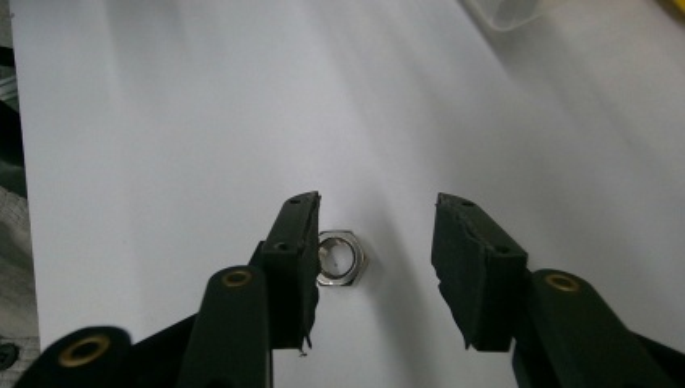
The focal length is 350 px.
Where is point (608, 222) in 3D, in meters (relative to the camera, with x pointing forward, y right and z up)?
(0.130, 0.100, -0.010)

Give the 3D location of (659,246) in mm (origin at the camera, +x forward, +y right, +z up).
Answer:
(125, 115, -19)

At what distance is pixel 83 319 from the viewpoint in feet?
0.496

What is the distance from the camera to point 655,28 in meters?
0.149

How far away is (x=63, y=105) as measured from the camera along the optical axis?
0.186 metres

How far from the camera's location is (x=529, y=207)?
5.35 inches

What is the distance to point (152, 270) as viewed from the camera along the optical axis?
153mm

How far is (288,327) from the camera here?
0.248 ft

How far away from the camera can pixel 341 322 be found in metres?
0.135

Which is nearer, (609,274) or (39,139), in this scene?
(609,274)

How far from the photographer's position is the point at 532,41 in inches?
6.12

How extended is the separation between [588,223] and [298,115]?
12.7cm

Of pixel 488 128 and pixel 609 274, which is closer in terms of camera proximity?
pixel 609 274

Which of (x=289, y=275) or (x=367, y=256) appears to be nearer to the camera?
(x=289, y=275)

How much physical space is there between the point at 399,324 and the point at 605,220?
0.283 ft

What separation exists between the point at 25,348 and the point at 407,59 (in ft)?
0.917

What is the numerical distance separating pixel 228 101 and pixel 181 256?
0.076 meters
